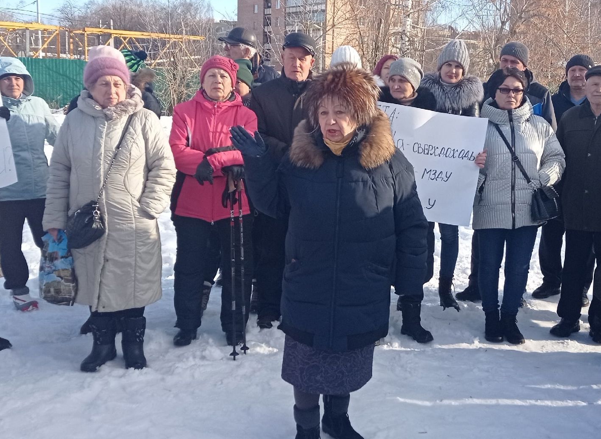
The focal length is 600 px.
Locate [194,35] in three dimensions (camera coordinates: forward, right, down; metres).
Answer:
(23.62, -4.15, -7.19)

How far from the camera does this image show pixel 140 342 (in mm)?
4376

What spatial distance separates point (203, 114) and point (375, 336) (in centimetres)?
228

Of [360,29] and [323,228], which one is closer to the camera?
[323,228]

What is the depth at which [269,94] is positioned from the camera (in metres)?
4.82

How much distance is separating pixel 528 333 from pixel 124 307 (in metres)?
3.36

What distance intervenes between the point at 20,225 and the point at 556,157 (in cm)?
471

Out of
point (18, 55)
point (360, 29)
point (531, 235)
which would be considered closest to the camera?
point (531, 235)

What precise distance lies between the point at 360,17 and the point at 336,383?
11455 mm

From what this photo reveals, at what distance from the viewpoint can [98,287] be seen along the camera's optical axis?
13.6 ft

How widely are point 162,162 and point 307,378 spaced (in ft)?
6.36

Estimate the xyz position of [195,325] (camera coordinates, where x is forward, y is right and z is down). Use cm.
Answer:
(479, -82, 83)

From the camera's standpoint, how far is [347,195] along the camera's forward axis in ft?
9.95

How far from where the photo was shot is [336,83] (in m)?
3.04

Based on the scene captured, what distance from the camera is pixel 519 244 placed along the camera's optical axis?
16.0 feet

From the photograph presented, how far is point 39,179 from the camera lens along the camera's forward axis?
5523 mm

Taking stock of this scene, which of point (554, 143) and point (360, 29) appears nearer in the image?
point (554, 143)

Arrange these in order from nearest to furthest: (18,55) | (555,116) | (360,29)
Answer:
(555,116)
(360,29)
(18,55)

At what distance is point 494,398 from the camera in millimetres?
4016

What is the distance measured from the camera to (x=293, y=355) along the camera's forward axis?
322cm

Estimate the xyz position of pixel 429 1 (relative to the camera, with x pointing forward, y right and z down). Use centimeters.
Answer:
(1366, 294, -497)

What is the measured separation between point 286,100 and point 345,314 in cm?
227

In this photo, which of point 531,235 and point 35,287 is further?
point 35,287
